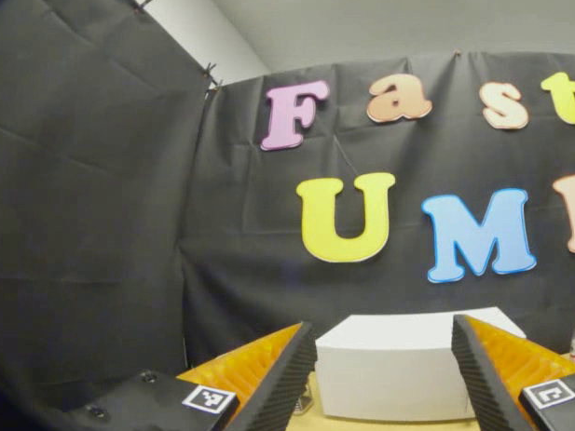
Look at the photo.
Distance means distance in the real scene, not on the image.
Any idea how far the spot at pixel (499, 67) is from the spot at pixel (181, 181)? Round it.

1.48 m.

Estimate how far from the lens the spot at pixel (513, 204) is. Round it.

0.76 m.

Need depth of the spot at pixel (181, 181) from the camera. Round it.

1.21 m.

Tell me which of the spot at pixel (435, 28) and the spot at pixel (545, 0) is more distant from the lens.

The spot at pixel (435, 28).

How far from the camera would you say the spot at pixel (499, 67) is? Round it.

0.87 m.

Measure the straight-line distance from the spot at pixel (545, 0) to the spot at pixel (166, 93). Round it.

2.69 m.

